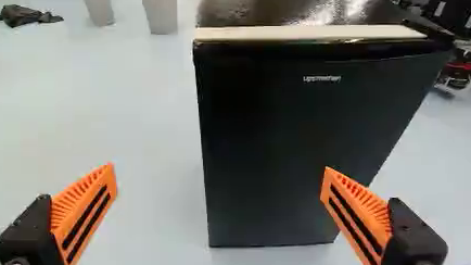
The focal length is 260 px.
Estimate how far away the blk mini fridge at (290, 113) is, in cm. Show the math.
Actual span ≈ 46.5 cm
Opposite edges: (198, 116), (416, 109)
Span in pixels = √((416 − 198)² + (116 − 109)²) = 218 px
Depth = focal length × actual span / span in pixels = 260 × 46.5 / 218 = 55.5 cm
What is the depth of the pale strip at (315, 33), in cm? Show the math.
Actual span ≈ 42.4 cm
Opposite edges: (194, 35), (419, 33)
Span in pixels = √((419 − 194)² + (35 − 33)²) = 225 px
Depth = focal length × actual span / span in pixels = 260 × 42.4 / 225 = 49.0 cm
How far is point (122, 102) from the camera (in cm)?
158.7
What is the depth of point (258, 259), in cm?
91.9
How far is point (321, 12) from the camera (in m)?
0.568
